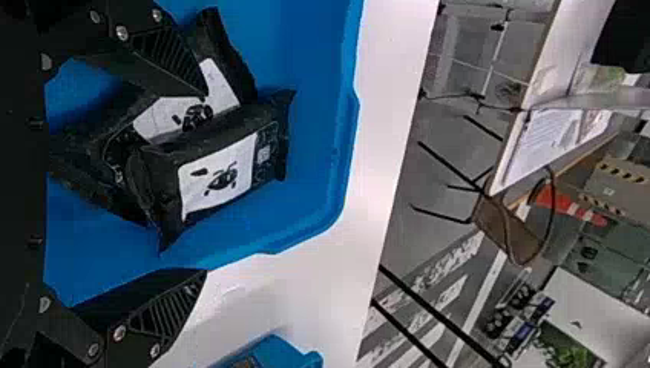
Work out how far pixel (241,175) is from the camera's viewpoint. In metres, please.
0.26
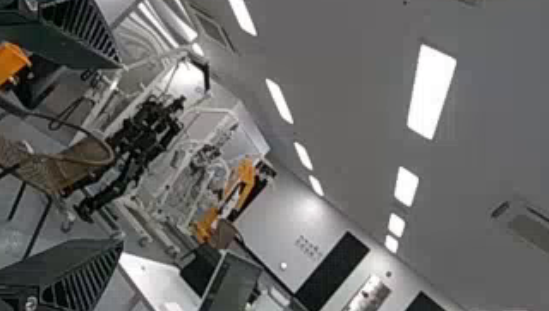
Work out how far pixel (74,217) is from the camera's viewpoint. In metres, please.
2.87
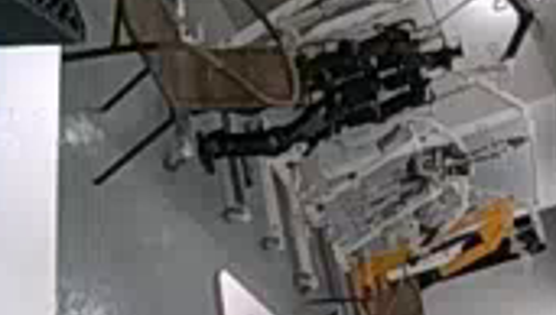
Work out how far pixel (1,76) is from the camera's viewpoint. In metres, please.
0.68
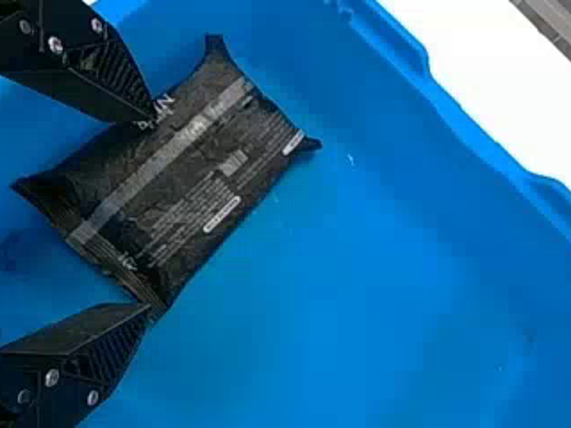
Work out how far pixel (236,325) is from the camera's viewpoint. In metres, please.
0.21
